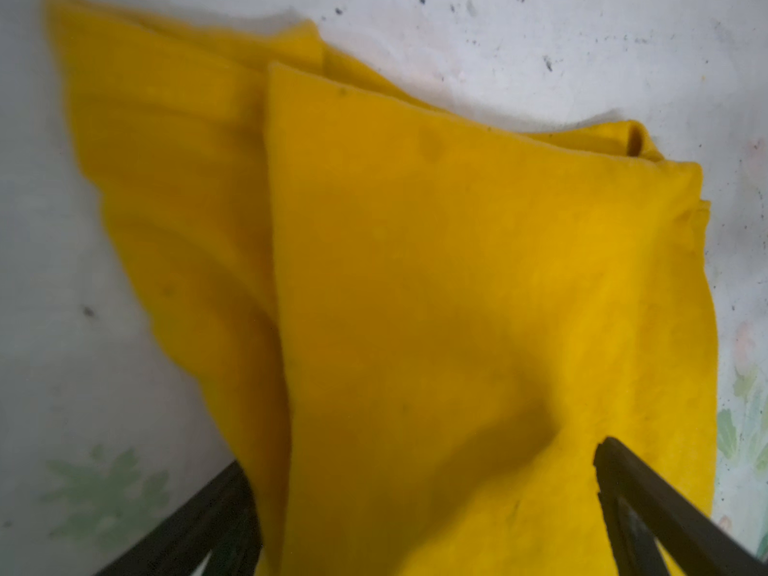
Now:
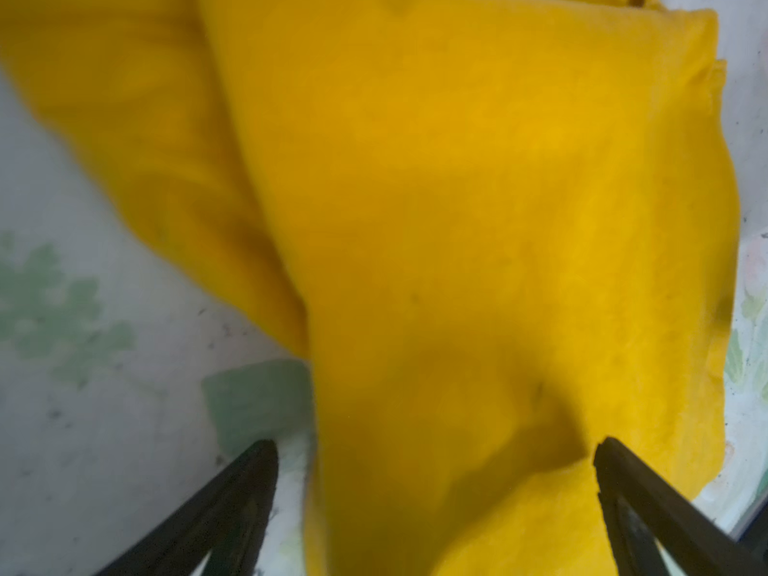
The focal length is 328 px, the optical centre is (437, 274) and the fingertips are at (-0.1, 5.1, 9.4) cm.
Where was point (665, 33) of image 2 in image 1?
[656, 181]
